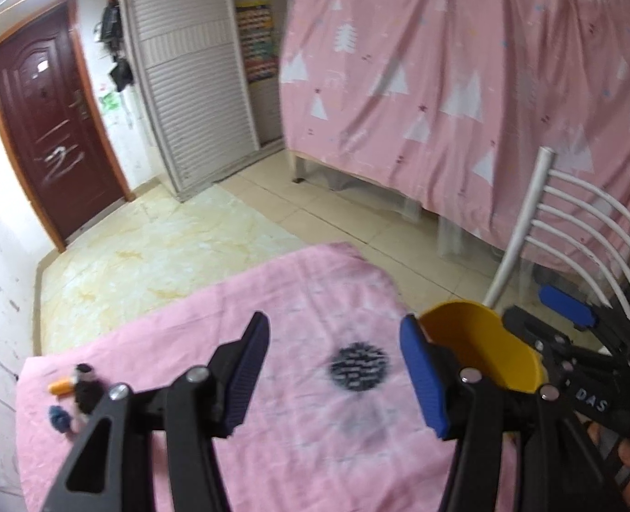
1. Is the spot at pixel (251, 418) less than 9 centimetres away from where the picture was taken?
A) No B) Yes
A
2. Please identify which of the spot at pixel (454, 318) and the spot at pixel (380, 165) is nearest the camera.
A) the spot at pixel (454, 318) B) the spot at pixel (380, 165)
A
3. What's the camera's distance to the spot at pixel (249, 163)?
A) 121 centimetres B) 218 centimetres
B
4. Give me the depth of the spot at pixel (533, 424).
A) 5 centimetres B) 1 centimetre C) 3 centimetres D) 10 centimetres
A
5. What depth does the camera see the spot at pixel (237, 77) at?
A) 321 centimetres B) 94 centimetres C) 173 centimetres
C
